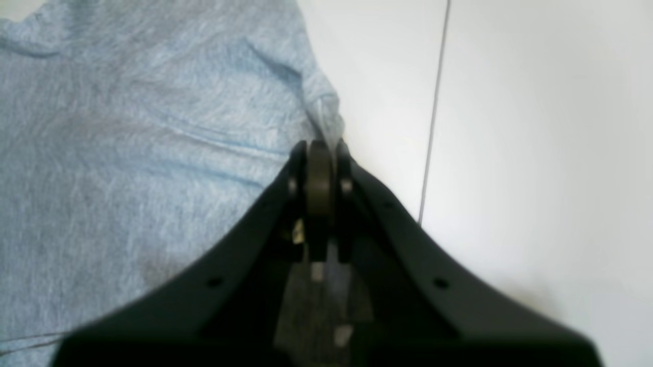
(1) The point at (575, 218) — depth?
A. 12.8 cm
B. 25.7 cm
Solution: A
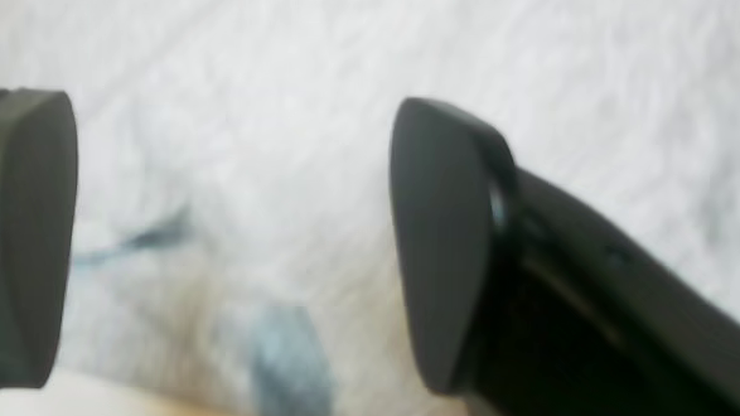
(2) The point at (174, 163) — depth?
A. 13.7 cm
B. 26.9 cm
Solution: B
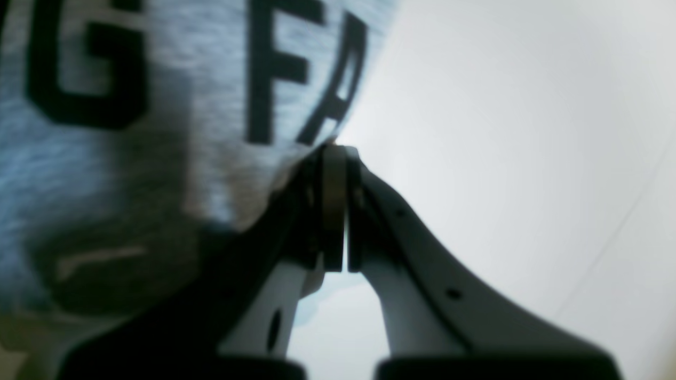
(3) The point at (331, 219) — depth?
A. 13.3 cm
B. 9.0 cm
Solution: B
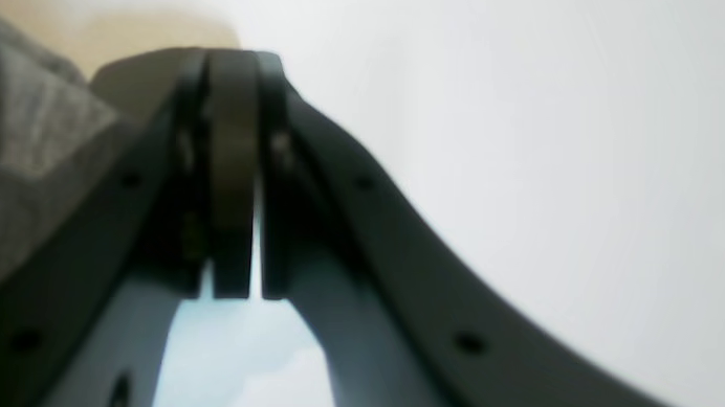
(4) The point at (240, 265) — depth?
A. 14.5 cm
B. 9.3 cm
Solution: B
